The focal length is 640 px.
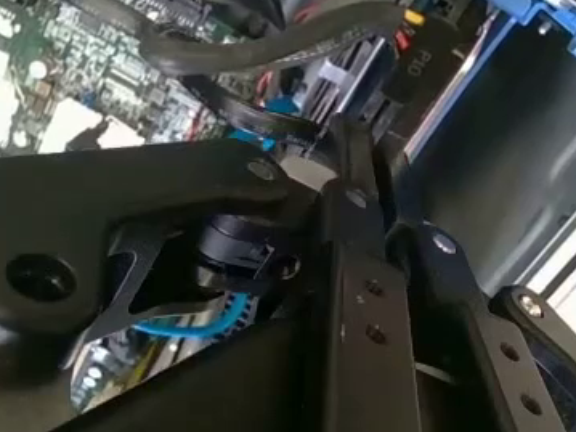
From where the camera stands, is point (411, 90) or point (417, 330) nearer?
point (417, 330)

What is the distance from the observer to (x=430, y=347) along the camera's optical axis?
0.340 feet

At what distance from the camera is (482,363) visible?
8.8 centimetres

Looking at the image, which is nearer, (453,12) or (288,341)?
(288,341)

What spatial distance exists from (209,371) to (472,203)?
6.92 inches

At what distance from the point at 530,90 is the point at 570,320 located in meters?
0.18

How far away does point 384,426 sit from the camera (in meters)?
0.07

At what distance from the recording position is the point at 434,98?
16.4 centimetres

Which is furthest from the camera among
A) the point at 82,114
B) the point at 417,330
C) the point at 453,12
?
the point at 82,114

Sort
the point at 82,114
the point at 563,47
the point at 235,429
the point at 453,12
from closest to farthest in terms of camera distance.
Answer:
the point at 235,429
the point at 453,12
the point at 563,47
the point at 82,114

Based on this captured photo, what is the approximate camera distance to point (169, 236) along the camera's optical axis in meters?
0.11

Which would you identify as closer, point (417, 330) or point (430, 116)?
point (417, 330)

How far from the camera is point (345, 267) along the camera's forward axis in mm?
97

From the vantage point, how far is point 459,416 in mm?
87

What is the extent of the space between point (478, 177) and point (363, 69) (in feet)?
0.30

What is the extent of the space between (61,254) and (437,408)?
0.05m

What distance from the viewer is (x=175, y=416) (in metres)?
0.07

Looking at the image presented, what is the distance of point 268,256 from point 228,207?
0.047 ft

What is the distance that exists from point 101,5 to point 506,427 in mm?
272

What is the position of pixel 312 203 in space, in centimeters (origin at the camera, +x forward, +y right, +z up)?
(12.3, 0.5, 0.2)

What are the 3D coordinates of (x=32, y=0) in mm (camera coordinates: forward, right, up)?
(299, -118, 100)

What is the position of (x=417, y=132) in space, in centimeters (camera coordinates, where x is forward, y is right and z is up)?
(17.3, 3.6, 2.3)

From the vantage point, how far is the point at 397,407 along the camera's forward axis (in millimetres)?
75
